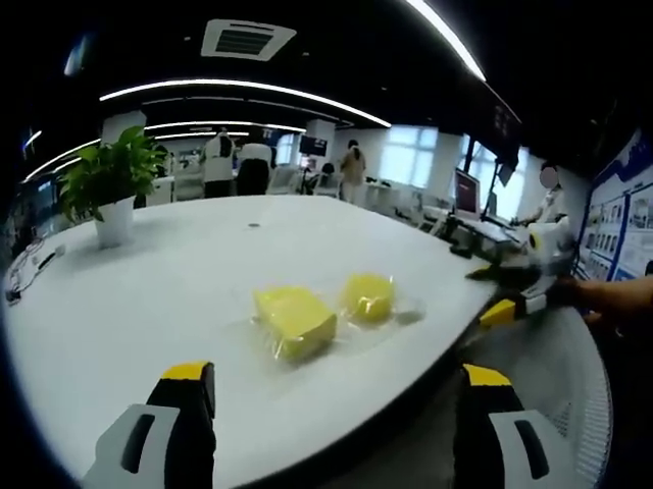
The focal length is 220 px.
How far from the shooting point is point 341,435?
14.8 centimetres

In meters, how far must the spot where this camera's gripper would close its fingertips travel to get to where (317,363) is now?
0.12

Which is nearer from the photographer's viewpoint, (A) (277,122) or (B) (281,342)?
(B) (281,342)

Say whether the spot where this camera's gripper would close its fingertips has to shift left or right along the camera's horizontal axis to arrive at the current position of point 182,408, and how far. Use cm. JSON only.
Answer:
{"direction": "left", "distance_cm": 5.6}

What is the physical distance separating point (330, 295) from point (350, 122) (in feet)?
21.17

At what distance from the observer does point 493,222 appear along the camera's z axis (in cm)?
144.7

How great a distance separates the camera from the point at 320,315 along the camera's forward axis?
0.24 m

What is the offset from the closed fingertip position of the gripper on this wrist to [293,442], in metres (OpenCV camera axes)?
(-0.035, 0.099, 0.011)

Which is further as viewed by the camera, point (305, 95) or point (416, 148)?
point (416, 148)

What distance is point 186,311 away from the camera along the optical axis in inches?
9.72

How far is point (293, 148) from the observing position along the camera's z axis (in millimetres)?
5435

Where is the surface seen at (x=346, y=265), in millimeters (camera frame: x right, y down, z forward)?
(18, -2, 469)

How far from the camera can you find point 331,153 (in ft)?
19.91

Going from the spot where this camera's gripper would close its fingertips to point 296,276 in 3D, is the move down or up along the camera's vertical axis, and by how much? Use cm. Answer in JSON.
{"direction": "up", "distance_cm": 3.2}

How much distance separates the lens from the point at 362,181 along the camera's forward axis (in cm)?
369.4

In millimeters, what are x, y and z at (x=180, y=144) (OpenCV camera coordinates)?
(-4510, -3501, 4169)

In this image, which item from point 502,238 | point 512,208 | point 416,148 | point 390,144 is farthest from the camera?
point 390,144

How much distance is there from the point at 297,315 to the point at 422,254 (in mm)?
511

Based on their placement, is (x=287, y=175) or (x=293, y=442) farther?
(x=287, y=175)

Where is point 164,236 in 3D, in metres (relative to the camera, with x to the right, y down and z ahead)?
(-0.476, -0.082, 0.449)

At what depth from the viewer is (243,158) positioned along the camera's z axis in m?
2.09

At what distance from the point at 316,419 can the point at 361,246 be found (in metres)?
0.49

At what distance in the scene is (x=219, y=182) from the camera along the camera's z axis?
2.30 m

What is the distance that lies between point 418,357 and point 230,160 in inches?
110.58

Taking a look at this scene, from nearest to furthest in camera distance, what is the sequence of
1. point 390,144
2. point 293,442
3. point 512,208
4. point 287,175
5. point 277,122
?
1. point 293,442
2. point 287,175
3. point 512,208
4. point 390,144
5. point 277,122

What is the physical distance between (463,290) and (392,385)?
0.34m

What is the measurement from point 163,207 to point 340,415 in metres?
1.05
